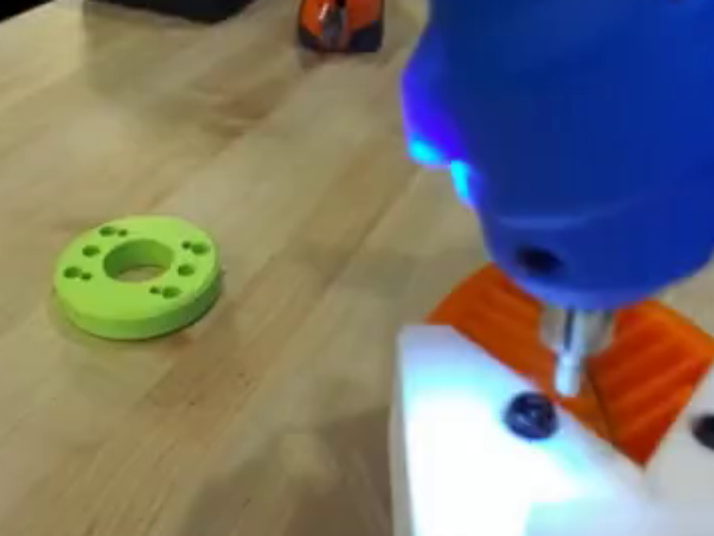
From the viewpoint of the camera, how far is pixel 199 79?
0.632 metres

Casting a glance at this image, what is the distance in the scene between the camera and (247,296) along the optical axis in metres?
0.420

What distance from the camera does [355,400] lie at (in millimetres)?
365

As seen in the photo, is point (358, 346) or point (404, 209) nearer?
point (358, 346)

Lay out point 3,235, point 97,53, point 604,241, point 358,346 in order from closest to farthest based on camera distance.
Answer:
point 604,241 → point 358,346 → point 3,235 → point 97,53

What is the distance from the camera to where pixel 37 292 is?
0.414m

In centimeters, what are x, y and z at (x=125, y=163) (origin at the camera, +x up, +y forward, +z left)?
(7.5, 52.0, 16.5)

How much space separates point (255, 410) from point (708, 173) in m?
0.282

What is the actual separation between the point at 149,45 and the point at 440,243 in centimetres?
38.1

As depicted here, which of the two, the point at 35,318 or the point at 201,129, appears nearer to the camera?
the point at 35,318

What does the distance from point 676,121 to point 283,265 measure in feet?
1.159

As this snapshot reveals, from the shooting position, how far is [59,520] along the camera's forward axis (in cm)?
30.8

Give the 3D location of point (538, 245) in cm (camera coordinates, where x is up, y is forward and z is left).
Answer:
(0.4, 12.2, -3.0)

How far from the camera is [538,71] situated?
0.099m

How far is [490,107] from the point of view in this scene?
0.348 feet

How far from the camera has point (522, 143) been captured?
10.8cm

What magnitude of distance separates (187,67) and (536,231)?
1.921 ft
